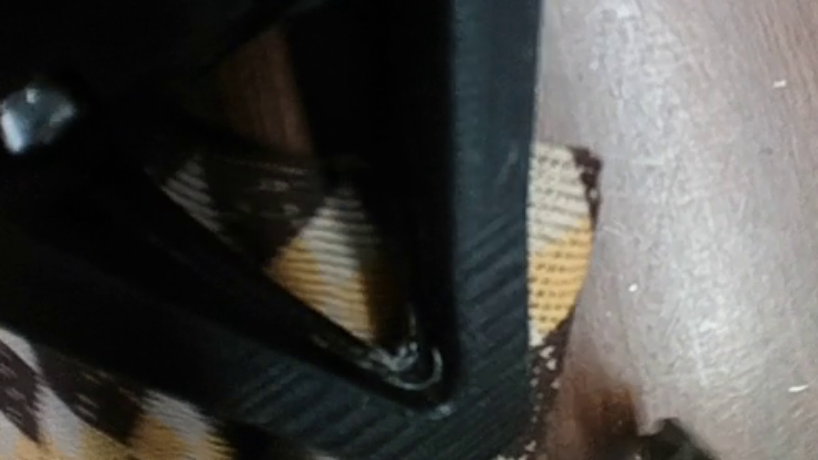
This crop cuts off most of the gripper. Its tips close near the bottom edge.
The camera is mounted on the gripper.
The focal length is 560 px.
**How far is the patterned fabric located at 40,439 displaced sideways from the gripper fingers?
A) left by 3.8 inches B) right by 3.8 inches**
A

